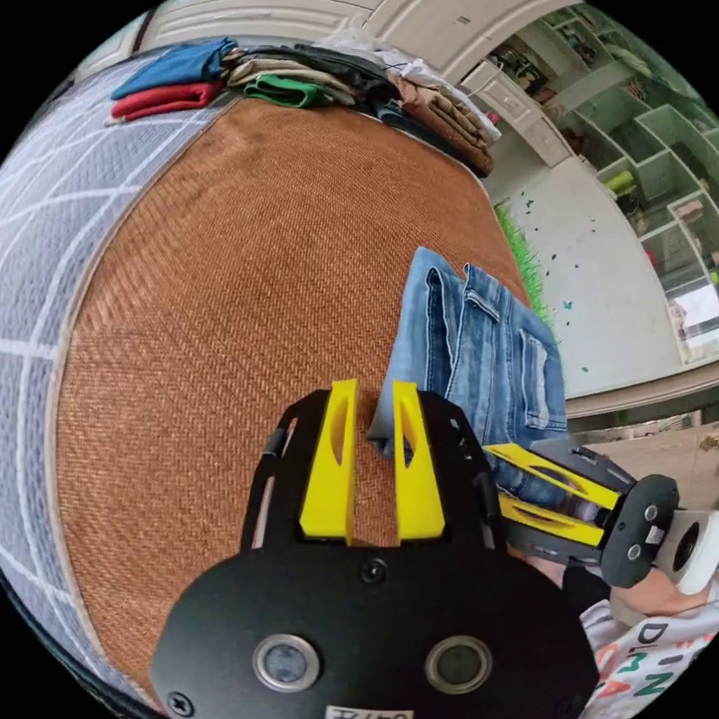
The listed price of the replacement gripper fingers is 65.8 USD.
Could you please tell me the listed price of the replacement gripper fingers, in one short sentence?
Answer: The listed price is 65.8 USD.
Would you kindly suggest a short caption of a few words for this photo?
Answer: Grippers working near folded clothes
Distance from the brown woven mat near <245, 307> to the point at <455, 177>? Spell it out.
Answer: Seventy centimetres
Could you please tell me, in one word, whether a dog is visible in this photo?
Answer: No
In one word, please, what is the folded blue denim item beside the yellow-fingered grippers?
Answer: Jeans
